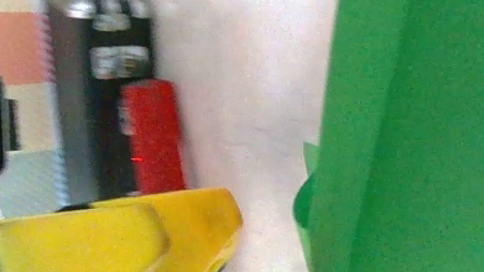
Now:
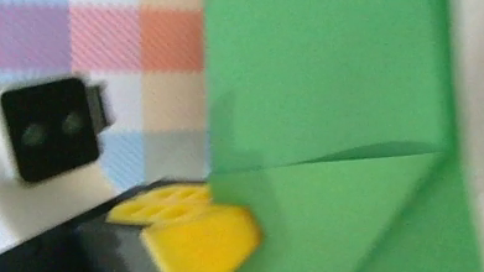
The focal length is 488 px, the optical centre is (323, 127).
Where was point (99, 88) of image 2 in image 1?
moved
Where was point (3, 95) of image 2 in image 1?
moved
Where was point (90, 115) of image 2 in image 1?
moved
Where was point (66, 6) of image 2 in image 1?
out of view
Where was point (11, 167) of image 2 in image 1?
out of view
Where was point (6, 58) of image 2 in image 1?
out of view
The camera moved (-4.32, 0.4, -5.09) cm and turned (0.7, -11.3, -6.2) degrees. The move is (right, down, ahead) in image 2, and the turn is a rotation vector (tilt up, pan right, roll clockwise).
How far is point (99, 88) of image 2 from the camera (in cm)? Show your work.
In image 1: it moved, so can't triangulate
Estimated depth ≈ 22.6 cm
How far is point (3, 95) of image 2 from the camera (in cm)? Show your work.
In image 1: it moved, so can't triangulate
Estimated depth ≈ 19.1 cm
